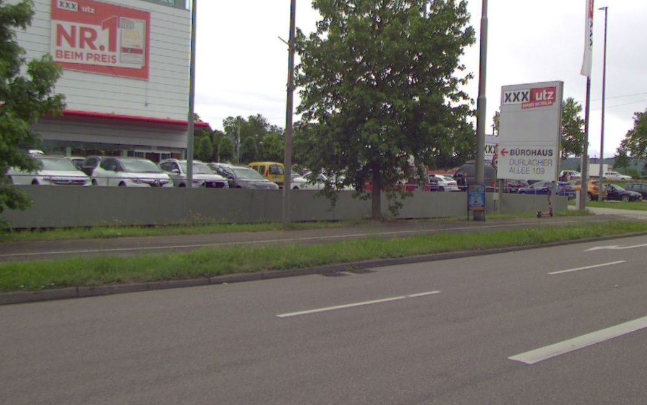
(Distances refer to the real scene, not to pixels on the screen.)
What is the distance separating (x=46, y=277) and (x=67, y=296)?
1.37 ft

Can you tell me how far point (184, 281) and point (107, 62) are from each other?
6902 centimetres

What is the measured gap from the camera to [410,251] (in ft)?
42.3

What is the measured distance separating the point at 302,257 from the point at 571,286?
4548 millimetres

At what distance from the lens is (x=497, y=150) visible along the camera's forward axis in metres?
31.4

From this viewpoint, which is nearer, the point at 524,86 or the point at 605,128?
the point at 524,86

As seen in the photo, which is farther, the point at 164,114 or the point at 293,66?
the point at 164,114

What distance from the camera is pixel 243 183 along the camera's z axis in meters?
25.1

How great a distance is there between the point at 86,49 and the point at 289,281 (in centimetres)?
6870

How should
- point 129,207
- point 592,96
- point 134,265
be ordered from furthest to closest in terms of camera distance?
1. point 592,96
2. point 129,207
3. point 134,265

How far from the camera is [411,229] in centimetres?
1742

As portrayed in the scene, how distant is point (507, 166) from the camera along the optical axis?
28163mm

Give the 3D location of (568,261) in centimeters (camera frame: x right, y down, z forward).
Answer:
(504, 117, 1253)

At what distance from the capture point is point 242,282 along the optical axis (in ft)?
32.6

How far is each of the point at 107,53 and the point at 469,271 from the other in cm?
6955

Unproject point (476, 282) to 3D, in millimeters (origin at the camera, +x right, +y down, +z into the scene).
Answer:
(2461, 1230, 9871)

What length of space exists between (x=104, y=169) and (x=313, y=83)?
9.27m

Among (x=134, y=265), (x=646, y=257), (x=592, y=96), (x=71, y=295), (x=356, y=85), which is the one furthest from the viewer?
(x=592, y=96)

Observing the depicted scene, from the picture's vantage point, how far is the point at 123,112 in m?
74.0

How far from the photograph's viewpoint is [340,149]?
18.6m

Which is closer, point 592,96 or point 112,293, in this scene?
point 112,293

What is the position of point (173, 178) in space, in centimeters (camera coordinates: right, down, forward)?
(-592, -93, 2450)

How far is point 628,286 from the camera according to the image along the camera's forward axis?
924 cm
